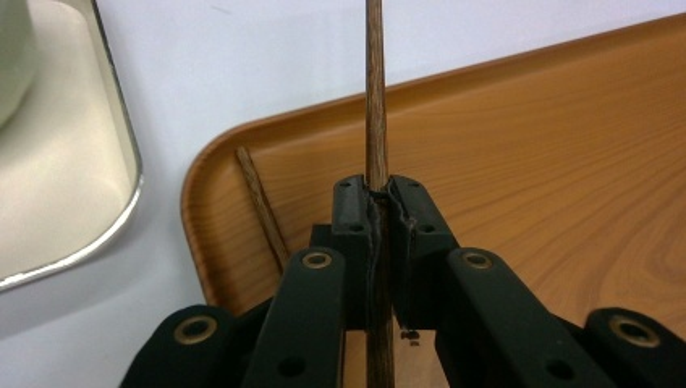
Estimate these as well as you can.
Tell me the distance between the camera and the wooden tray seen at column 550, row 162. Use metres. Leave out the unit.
0.171
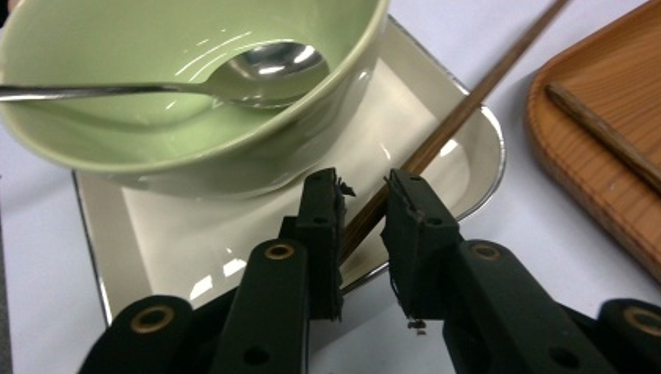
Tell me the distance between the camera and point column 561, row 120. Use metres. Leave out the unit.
0.131
